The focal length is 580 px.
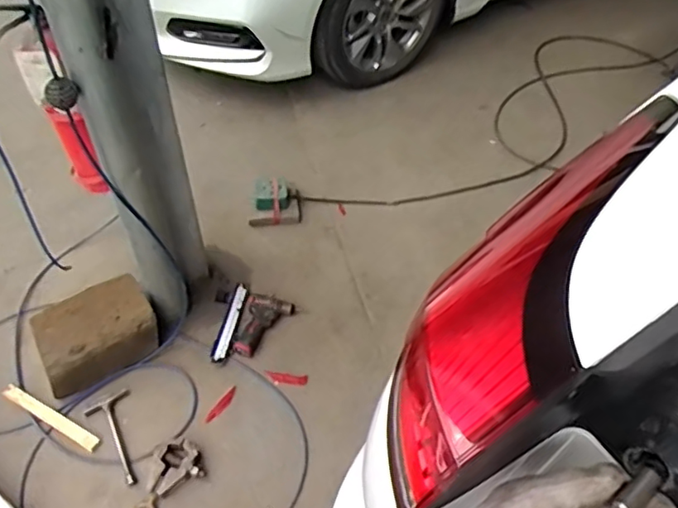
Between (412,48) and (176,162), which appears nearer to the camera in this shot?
(176,162)

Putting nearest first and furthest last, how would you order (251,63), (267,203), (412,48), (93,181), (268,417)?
(93,181) < (268,417) < (267,203) < (251,63) < (412,48)

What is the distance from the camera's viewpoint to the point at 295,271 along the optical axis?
1.875 m

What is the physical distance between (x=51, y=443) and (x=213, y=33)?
4.809ft

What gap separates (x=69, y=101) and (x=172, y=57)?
115.7 centimetres

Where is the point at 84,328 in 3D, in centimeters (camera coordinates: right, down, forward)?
(-67.3, 19.6, 152.3)

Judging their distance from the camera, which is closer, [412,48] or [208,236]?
[208,236]

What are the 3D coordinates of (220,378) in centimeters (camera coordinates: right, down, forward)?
(-33.1, 34.8, 161.8)

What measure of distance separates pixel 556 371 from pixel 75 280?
191.4cm

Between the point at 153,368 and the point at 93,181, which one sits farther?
the point at 153,368

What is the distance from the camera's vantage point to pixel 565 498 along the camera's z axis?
37.0cm

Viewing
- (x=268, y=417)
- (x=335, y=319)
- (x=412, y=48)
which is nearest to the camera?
(x=268, y=417)

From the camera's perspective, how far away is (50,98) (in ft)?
3.640

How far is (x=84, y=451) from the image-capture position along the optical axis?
4.919 feet

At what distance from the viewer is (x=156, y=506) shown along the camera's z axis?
1.405 meters

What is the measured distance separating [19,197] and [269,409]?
1.361 metres

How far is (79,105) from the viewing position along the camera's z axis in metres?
1.232

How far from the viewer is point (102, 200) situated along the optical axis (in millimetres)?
2099

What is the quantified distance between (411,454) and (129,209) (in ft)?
3.766

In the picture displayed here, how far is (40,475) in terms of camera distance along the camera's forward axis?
1.460 m

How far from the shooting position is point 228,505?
4.747 ft

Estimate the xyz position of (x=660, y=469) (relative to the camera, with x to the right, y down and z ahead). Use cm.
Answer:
(20.8, 14.0, 38.3)

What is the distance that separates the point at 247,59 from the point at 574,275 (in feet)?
6.754
